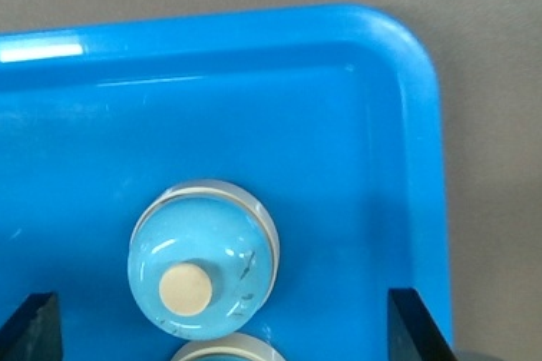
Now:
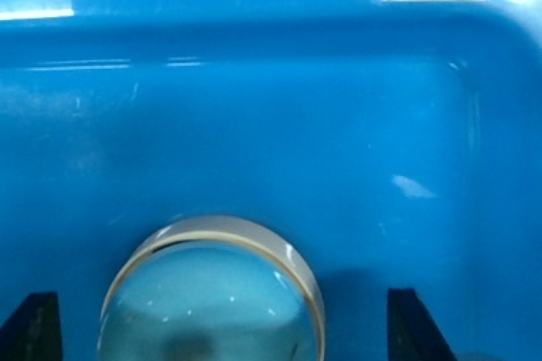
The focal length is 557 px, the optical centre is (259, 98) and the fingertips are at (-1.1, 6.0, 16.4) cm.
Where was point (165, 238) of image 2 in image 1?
[170, 193]
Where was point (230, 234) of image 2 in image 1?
[211, 188]
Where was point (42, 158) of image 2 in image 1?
[85, 146]
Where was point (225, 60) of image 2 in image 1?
[206, 75]
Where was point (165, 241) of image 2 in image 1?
[170, 195]
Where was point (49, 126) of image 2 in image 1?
[89, 124]
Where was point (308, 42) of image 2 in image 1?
[257, 61]
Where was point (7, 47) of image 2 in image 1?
[59, 74]
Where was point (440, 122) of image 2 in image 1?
[344, 108]
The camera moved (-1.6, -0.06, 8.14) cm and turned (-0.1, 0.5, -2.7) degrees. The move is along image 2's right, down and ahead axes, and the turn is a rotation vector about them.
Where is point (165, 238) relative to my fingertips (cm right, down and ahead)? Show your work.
Same point in image 1: (170, 193)
Lens distortion: small
Corrected for the turn = (170, 193) rotated by (0.1, -0.5, 2.7) degrees = (161, 188)
Disparity in y = 188 - 238 = -50 px
Pixels from centre = 188 - 98 = 90 px
Depth = (focal length * move down - pixels from centre * move ahead) / disparity = (557 * (-0.06) - 90 * 8.14) / (-50) = (-33.42 - 732.6) / (-50) = -766.02 / (-50) = 15.3 cm
Right of the camera = (x - centre x) * depth / focal length = (165 - 259) * 15.3 / 557 = -2.6 cm
Down from the camera = (y - centre y) * depth / focal length = (238 - 98) * 15.3 / 557 = 3.8 cm
From the fingertips = (right, down, depth) - fingertips = (-2.6, 3.8, 15.3) - (-1.1, 6.0, 16.4) = (-1.5, -2.2, -1.1) cm
Between the fingers? no
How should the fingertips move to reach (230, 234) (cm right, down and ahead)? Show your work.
Same point in image 1: (211, 188)
Lens distortion: small
Corrected for the turn = (211, 188) rotated by (0.1, -0.5, 2.7) degrees = (202, 185)
Disparity in y = 185 - 234 = -49 px
Pixels from centre = 185 - 98 = 87 px
Depth = (focal length * move down - pixels from centre * move ahead) / disparity = (557 * (-0.06) - 87 * 8.14) / (-49) = (-33.42 - 708.18) / (-49) = -741.6 / (-49) = 15.1 cm
Right of the camera = (x - centre x) * depth / focal length = (230 - 259) * 15.1 / 557 = -0.8 cm
Down from the camera = (y - centre y) * depth / focal length = (234 - 98) * 15.1 / 557 = 3.7 cm
From the fingertips = (right, down, depth) - fingertips = (-0.8, 3.7, 15.1) - (-1.1, 6.0, 16.4) = (0.3, -2.3, -1.3) cm
Between the fingers? no
